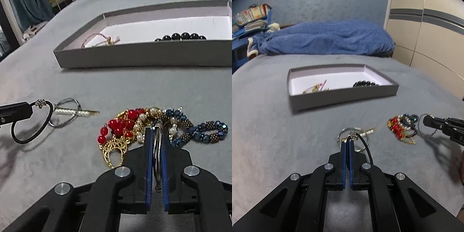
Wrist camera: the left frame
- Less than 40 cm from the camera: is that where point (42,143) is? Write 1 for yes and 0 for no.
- 1
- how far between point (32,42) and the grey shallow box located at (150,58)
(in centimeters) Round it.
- Straight line: 49 cm.
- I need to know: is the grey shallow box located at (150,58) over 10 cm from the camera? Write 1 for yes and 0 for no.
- 1
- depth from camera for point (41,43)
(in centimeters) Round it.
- Estimated at 51 cm.
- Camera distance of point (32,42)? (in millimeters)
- Estimated at 564 mm.
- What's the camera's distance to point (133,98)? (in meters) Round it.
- Maybe 0.21 m.
